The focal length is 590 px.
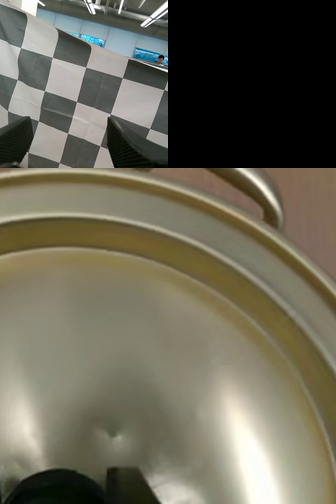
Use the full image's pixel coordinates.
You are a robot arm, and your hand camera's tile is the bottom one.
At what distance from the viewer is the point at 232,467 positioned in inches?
5.93

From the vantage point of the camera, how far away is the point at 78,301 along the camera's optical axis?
0.15m

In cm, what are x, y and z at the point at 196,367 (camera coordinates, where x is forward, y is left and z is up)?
(15.0, -0.7, -0.8)

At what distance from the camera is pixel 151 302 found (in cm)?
15.0

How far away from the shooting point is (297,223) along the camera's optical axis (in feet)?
0.94

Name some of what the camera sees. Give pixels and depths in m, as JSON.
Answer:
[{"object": "shiny golden lid", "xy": [76, 341], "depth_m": 0.147}]

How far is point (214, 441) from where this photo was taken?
15.0cm

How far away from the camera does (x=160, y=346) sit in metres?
0.15

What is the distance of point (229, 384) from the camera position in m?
0.15

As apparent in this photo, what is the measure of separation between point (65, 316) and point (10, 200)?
1.25 inches

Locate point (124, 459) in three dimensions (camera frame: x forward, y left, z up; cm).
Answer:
(14.8, 1.1, -3.1)

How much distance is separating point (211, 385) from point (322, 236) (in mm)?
164

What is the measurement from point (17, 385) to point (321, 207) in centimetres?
19.8

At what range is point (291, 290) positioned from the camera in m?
0.15

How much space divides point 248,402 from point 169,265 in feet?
0.13
